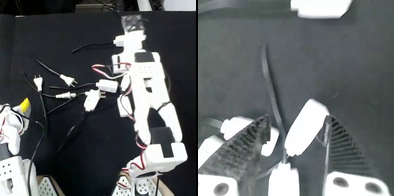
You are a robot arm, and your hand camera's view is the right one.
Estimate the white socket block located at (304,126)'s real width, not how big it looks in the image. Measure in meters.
0.024 m.

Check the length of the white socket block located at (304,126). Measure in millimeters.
61 mm.

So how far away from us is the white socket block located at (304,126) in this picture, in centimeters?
17.2 cm.

